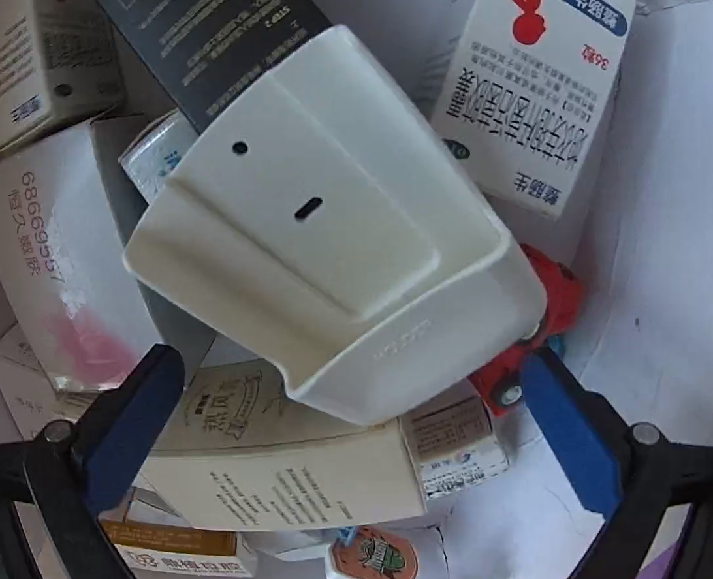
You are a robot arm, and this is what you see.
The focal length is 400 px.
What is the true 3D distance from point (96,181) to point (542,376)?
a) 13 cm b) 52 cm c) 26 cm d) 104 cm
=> a) 13 cm
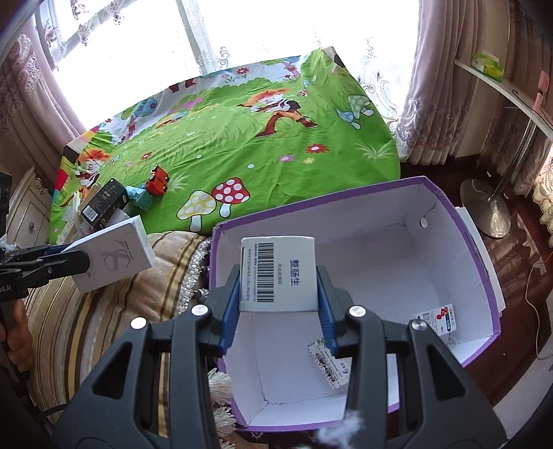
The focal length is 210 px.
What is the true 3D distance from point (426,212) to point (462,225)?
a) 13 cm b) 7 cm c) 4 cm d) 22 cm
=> b) 7 cm
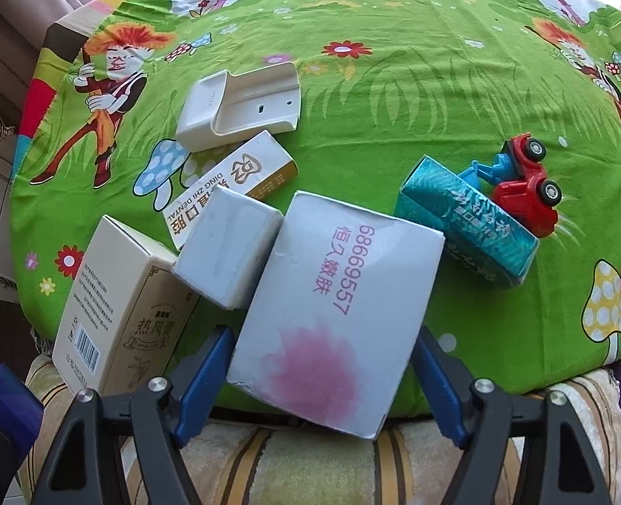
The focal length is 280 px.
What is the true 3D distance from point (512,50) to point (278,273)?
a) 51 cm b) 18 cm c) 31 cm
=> c) 31 cm
